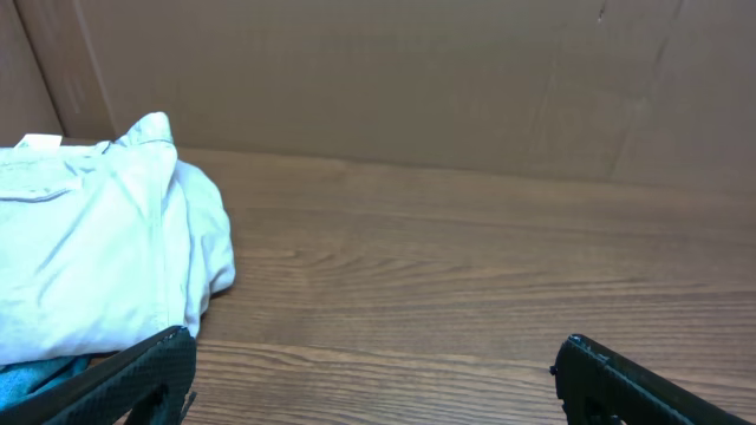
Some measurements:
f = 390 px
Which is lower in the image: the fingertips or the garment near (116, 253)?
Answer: the fingertips
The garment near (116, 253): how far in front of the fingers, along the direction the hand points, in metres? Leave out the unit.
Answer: 0.164
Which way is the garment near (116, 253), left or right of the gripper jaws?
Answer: left
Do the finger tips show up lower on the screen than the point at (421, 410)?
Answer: no
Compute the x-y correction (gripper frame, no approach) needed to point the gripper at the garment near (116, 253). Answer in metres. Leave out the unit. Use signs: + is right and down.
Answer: -0.190, 0.075
